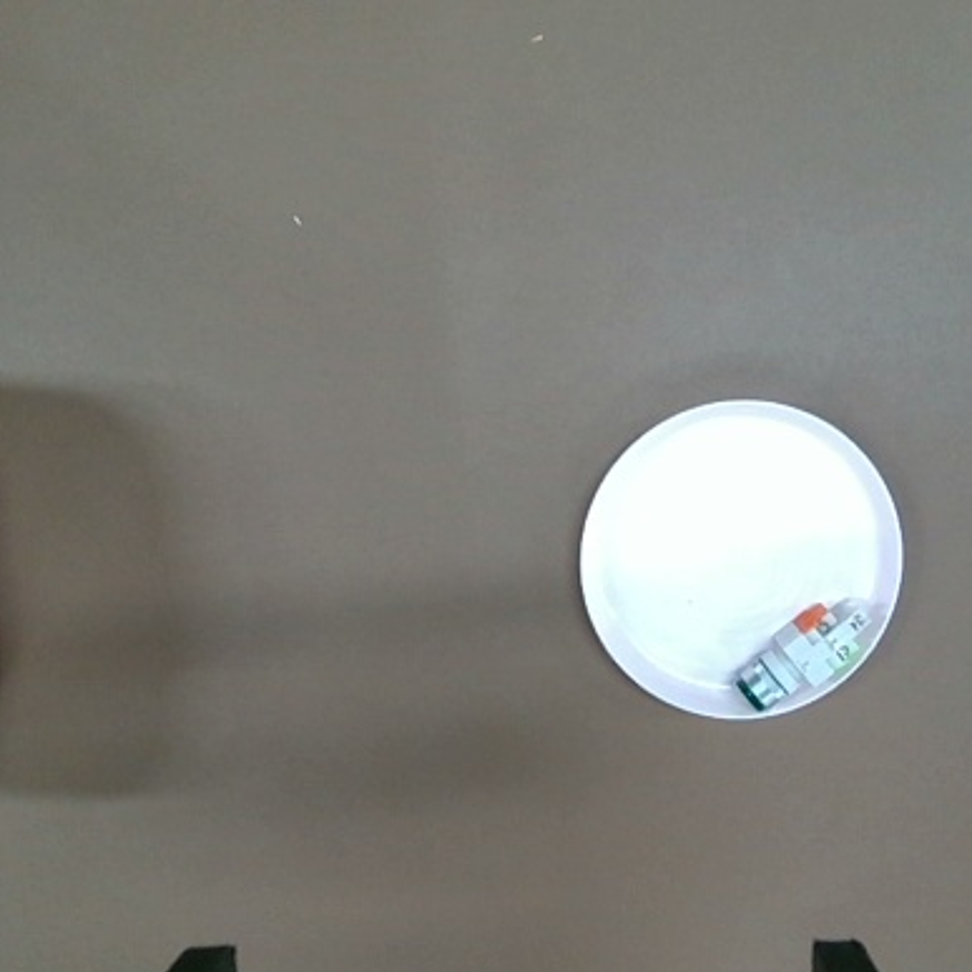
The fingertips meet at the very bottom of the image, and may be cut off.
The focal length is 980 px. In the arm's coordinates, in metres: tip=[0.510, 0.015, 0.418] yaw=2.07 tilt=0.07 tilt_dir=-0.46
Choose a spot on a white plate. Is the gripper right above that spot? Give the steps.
White plate: pixel (744, 513)
Spot straight below the gripper: (609, 596)
Error right in the picture ≈ 0.079 m
Error up in the picture ≈ 0.047 m
Picture right, in the arm's axes = (cos(yaw), sin(yaw)) = (cos(2.07), sin(2.07)) = (-0.479, 0.878)
Picture up, in the arm's axes = (-sin(yaw), cos(yaw)) = (-0.878, -0.479)
Move = error right × picture right + error up × picture up = 0.079 × (-0.479, 0.878) + 0.047 × (-0.878, -0.479) = (-0.079, 0.047) m
Target = tip + move = (0.510, 0.015) + (-0.079, 0.047) = (0.431, 0.062) m
Distance to move = √((-0.079)² + 0.047²) = 0.092 m
Lined up (within 0.02 m)? 0.092 ≥ 0.02, so no
